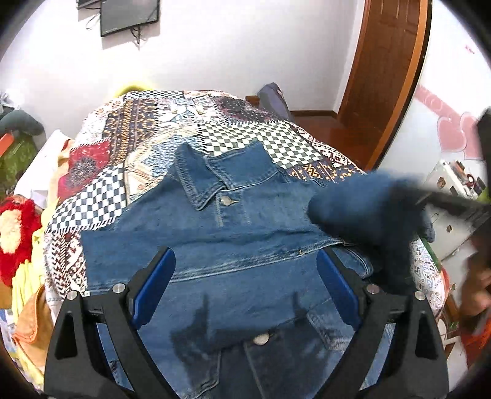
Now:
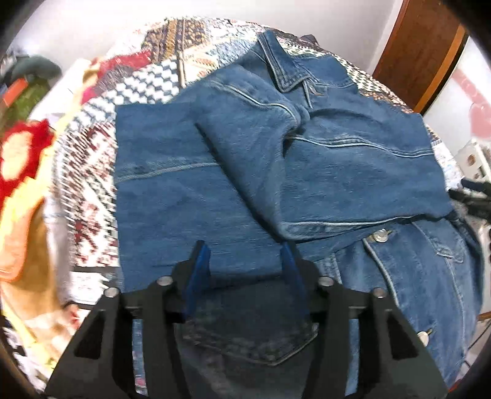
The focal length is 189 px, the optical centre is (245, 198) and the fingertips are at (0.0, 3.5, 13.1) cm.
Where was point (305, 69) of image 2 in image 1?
[223, 174]
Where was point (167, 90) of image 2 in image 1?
[117, 203]
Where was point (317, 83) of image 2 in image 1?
[233, 188]
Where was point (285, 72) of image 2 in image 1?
[197, 191]
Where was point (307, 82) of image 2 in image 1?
[220, 194]
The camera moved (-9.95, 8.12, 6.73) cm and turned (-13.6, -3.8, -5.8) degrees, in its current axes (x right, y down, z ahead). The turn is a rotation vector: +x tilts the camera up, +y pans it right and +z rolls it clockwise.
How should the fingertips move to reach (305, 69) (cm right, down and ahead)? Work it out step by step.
Same point in image 1: (223, 174)
Lens distortion: too large to triangulate
Depth by eye ≈ 22.9 cm
Right of the camera ≈ 9.1 cm
Down from the camera ≈ -19.6 cm
From the fingertips = (right, down, depth) - fingertips = (9.1, -19.6, 22.9) - (0.0, 3.5, 13.1) = (9.1, -23.1, 9.8) cm
Between the fingers? no
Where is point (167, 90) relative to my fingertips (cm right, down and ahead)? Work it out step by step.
Same point in image 1: (117, 203)
Lens distortion: too large to triangulate
Depth by eye ≈ 23.9 cm
Right of the camera ≈ -12.1 cm
Down from the camera ≈ -16.6 cm
From the fingertips = (right, down, depth) - fingertips = (-12.1, -16.6, 23.9) - (0.0, 3.5, 13.1) = (-12.1, -20.1, 10.8) cm
Between the fingers? no
